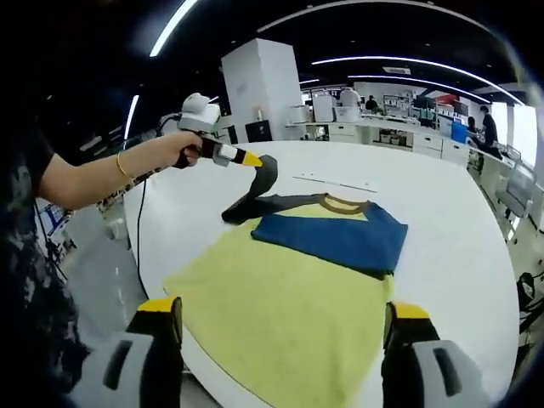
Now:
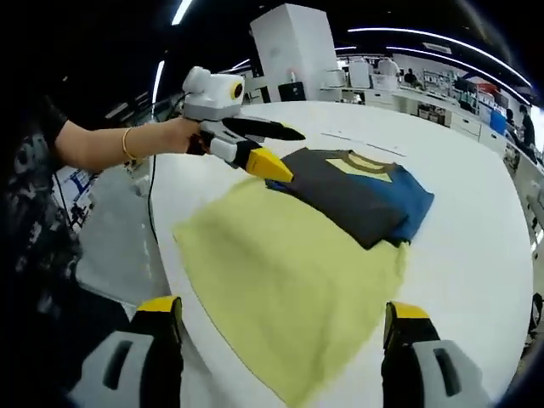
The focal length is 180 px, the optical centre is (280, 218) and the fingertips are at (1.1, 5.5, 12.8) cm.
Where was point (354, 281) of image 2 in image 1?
[351, 313]
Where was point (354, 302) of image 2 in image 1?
[355, 331]
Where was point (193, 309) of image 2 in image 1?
[196, 354]
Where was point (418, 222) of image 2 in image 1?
[397, 254]
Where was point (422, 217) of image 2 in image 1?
[399, 249]
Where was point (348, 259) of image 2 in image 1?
[342, 293]
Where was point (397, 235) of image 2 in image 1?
[380, 268]
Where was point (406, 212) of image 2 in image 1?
[385, 247]
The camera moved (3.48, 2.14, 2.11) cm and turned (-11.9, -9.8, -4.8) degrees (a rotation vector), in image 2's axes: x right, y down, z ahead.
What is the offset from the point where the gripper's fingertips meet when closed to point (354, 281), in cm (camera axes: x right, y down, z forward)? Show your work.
In image 1: (351, 313)
Lens distortion: too large to triangulate
Depth by eye ≈ 19.0 cm
Right of the camera ≈ 8.7 cm
Down from the camera ≈ 7.4 cm
From the fingertips = (right, down, depth) - fingertips = (8.7, 7.4, 19.0) - (1.1, 5.5, 12.8) = (7.6, 1.9, 6.2) cm
Would closing now pinch that exact spot? no
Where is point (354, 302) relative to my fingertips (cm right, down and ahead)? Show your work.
In image 1: (355, 331)
Lens distortion: too large to triangulate
Depth by eye ≈ 17.2 cm
Right of the camera ≈ 8.2 cm
Down from the camera ≈ 9.2 cm
From the fingertips = (right, down, depth) - fingertips = (8.2, 9.2, 17.2) - (1.1, 5.5, 12.8) = (7.1, 3.7, 4.4) cm
Would closing now pinch that exact spot? no
